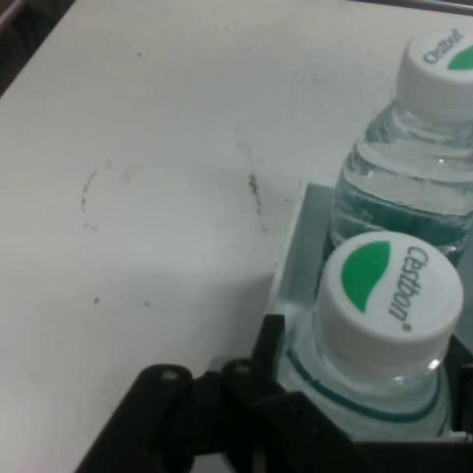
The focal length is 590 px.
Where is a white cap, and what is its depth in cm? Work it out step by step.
Pixel: (449, 68)
Opposite edges: (433, 122), (460, 31)
Size in pixels = √((460 - 433)² + (122 - 31)²) = 95 px
Real size ≈ 3.3 cm
Distance = focal length × real size / size in pixels = 590 × 3.3 / 95 = 20.5 cm
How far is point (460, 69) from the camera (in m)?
0.193
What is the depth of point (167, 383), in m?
0.127
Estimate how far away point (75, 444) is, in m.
0.303
